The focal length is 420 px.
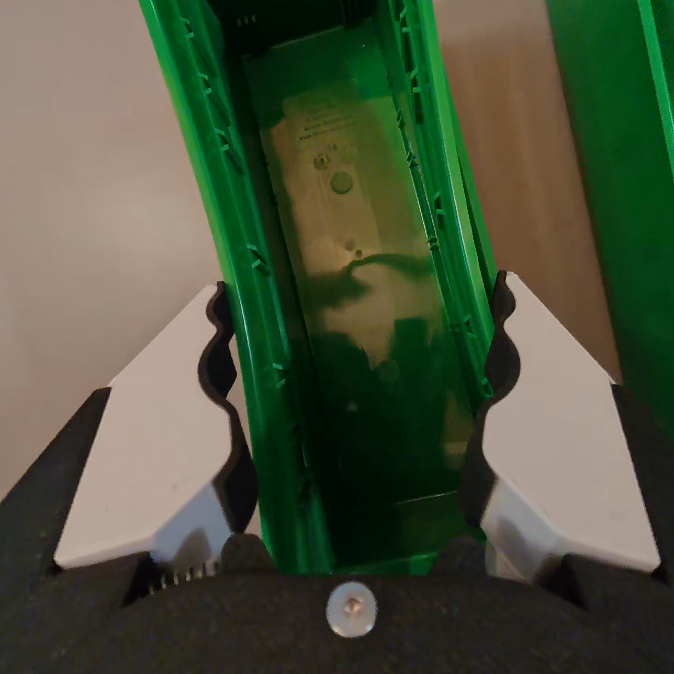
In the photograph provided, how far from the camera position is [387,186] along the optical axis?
8.88 inches

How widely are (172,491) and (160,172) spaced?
0.276m

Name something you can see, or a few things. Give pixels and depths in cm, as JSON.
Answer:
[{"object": "narrow green bin", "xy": [292, 92], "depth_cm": 23.3}, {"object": "table", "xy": [20, 92], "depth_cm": 30.3}]

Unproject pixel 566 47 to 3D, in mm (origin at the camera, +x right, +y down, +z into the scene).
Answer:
(125, -159, 218)

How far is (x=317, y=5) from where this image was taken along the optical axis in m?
0.213

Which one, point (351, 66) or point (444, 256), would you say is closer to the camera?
point (444, 256)

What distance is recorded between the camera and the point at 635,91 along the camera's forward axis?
0.157 metres

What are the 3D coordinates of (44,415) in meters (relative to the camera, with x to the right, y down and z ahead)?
(-0.213, 0.056, 0.323)

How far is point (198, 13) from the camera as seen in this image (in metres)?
0.182

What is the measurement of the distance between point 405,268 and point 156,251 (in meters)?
0.177

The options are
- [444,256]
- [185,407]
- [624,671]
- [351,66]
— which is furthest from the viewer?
[351,66]

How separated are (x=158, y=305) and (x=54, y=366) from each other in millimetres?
93

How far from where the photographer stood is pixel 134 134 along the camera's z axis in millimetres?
291

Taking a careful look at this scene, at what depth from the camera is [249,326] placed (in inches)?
5.73

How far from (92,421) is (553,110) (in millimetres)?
280

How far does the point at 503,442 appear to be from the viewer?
0.076 meters

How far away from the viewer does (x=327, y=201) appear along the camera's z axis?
23.1cm
